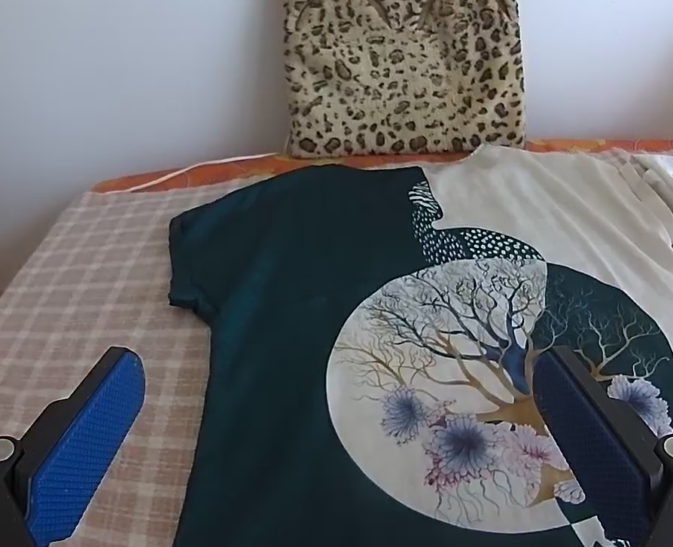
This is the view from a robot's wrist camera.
Point to the leopard cushion, then give the depth in cm. Answer in JSON. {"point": [401, 47], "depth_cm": 59}
Compute the depth of pixel (545, 282) in camera coordinates. Give it in cm. No need to be exact. Answer in JSON. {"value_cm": 39}
